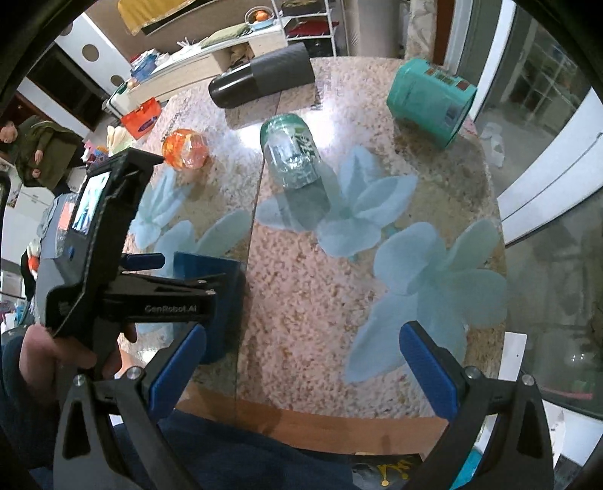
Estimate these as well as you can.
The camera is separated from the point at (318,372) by 9.1 inches.
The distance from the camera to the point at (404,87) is 7.8 inches.
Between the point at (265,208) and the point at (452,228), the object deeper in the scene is the point at (265,208).
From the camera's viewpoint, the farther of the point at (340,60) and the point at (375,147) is the point at (340,60).
